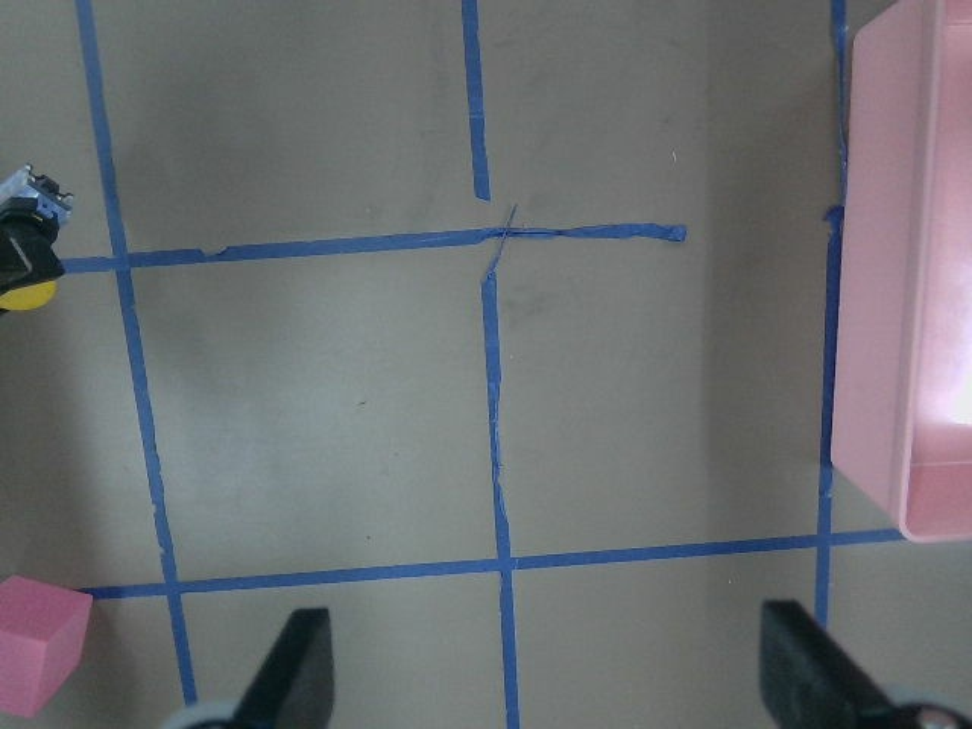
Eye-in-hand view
**Question:** What lateral offset do the fingertips have to make up to be aligned with the pink bin at (902,395)?
**Answer:** 22.1 centimetres right

**Question:** Determine if the end effector, advanced 51 centimetres along its pointing direction, would still be short of the pink bin at (902,395). Answer yes or no.
**Answer:** no

